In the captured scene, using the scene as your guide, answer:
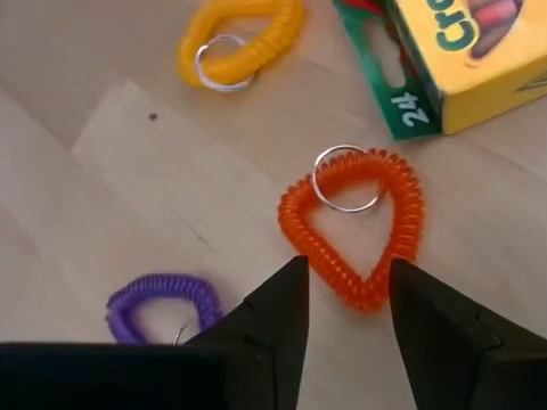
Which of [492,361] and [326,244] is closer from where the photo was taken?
[492,361]

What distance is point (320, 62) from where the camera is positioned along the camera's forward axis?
14.5 cm

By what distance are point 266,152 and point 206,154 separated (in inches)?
1.09

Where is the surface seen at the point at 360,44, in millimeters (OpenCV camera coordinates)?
(31, -57, 129)

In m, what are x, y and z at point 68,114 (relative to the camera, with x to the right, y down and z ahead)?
(-0.106, -0.047, 0.204)

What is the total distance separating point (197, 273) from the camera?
0.476ft

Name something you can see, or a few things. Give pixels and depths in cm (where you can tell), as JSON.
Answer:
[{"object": "purple ring", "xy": [161, 305]}, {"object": "orange ring", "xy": [352, 228]}, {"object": "crayon box", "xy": [514, 51], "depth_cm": 8.9}]

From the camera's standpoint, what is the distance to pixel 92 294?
16.5cm

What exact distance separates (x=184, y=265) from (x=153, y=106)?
0.259 ft

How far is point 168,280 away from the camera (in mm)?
146

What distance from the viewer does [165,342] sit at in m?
0.144

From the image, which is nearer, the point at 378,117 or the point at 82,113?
the point at 378,117

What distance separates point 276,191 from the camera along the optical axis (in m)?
0.139

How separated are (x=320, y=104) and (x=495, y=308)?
92mm

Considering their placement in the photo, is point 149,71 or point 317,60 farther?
point 149,71

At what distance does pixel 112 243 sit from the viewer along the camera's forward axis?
16.8 cm

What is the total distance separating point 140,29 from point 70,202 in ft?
0.310

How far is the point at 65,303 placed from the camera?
17.1 centimetres
